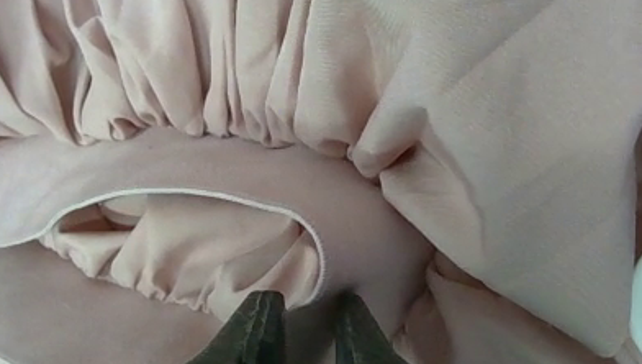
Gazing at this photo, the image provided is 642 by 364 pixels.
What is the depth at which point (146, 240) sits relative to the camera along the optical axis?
20.5 cm

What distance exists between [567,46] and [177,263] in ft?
0.408

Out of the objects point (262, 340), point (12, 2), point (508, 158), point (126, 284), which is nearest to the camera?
point (262, 340)

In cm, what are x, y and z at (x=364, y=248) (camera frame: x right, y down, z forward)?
(1.0, 1.5, 15.7)

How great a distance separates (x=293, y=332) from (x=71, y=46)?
4.21 inches

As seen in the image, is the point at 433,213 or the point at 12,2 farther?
the point at 12,2

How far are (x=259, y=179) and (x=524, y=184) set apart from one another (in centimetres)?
6.3

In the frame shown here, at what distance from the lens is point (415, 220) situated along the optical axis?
0.154 meters

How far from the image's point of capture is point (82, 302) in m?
0.229

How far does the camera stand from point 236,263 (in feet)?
0.623

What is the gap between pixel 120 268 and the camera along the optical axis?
218 millimetres

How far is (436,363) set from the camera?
0.516ft

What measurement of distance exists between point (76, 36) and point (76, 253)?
0.070 m

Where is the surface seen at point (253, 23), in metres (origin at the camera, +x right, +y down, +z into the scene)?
(-0.016, -0.036, 0.167)

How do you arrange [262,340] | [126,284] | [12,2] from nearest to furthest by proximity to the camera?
[262,340] < [12,2] < [126,284]

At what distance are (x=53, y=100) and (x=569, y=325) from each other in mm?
149

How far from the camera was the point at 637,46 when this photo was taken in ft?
0.413

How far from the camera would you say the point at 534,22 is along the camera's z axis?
132mm

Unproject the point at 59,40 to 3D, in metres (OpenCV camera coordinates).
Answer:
(-0.073, -0.039, 0.200)

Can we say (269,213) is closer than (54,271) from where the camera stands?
Yes

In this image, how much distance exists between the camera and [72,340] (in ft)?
0.728

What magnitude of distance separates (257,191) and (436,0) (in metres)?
0.061

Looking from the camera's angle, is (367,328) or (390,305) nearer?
(367,328)
